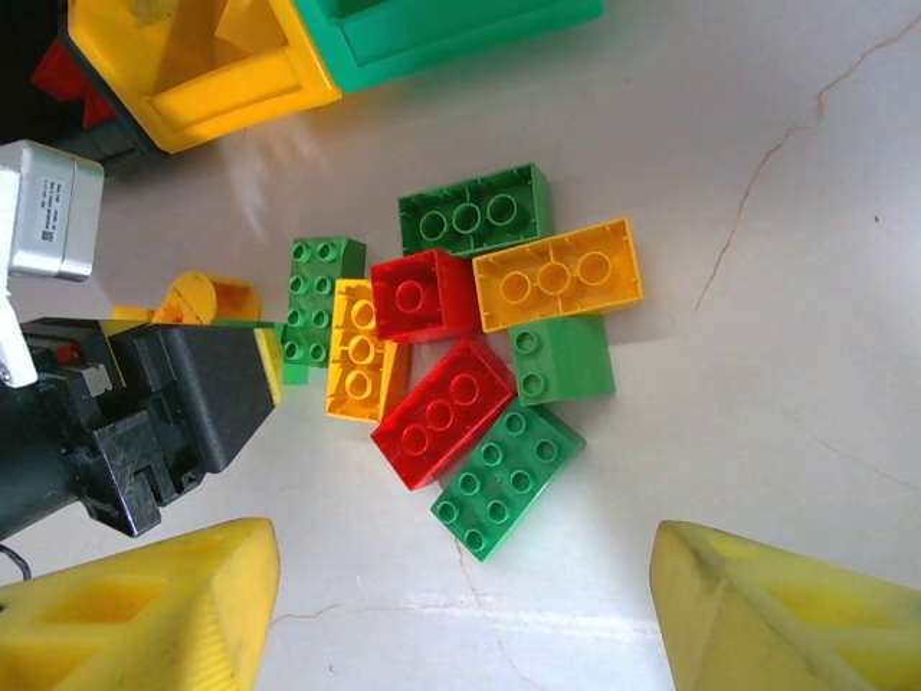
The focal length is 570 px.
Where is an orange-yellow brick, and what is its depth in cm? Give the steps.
Pixel: (560, 274)
Opposite edges: (478, 296), (638, 259)
Apparent span = √((638 − 478)² + (296 − 259)²) = 164 px
Physical span ≈ 6.4 cm
Distance from the camera = focal length × physical span ÷ apparent span = 570 × 6.4 ÷ 164 = 22.2 cm
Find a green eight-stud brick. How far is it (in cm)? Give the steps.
Pixel: (507, 478)
Opposite edges: (453, 533), (554, 415)
Apparent span = √((554 − 453)² + (533 − 415)²) = 155 px
Physical span ≈ 6.5 cm
Distance from the camera = focal length × physical span ÷ apparent span = 570 × 6.5 ÷ 155 = 23.9 cm
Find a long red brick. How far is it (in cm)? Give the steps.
Pixel: (442, 411)
Opposite edges: (394, 469), (499, 357)
Apparent span = √((499 − 394)² + (469 − 357)²) = 154 px
Physical span ≈ 6.7 cm
Distance from the camera = focal length × physical span ÷ apparent span = 570 × 6.7 ÷ 154 = 24.8 cm
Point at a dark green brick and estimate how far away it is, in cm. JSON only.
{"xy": [475, 215], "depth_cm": 24.3}
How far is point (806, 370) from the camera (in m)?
0.200
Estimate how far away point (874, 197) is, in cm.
19.3
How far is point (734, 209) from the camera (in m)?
0.213
